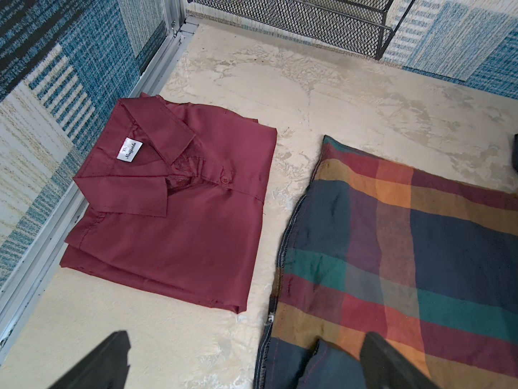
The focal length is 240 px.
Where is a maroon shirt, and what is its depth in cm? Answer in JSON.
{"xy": [166, 235], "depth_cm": 29.5}
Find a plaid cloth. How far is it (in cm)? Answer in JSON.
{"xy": [452, 266], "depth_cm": 32.2}
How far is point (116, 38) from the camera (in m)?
0.409
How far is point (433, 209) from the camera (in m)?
0.354
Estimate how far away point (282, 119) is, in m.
0.414
